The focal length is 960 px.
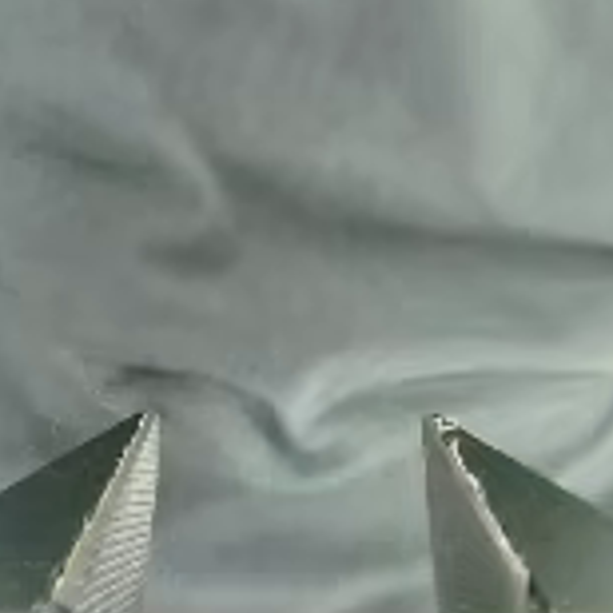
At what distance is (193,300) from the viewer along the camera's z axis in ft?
0.799

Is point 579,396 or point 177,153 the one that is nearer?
point 177,153

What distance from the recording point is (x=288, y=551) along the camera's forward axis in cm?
30.3

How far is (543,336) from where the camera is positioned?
1.094 ft

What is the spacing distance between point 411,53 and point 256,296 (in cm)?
7.6

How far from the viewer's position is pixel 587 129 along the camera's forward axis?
0.303 metres

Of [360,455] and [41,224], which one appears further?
[360,455]

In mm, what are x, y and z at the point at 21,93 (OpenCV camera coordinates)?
(-59, -44, 198)

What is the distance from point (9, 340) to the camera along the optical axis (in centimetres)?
21.7

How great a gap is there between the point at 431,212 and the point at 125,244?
0.096 m

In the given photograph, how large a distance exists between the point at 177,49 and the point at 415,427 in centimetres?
15.3

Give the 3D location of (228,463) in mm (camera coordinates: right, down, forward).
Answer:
(-22, 45, 273)

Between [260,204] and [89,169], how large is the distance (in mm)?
48

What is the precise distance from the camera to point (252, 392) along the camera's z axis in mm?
268

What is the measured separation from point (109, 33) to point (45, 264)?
0.053 metres

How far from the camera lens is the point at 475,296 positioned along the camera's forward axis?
305mm

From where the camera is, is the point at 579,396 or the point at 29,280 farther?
the point at 579,396

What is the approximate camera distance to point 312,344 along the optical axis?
0.273 metres

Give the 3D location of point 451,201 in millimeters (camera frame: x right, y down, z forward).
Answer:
(43, -31, 282)

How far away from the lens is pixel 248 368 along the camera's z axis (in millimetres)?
263

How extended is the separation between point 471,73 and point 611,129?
6.8cm
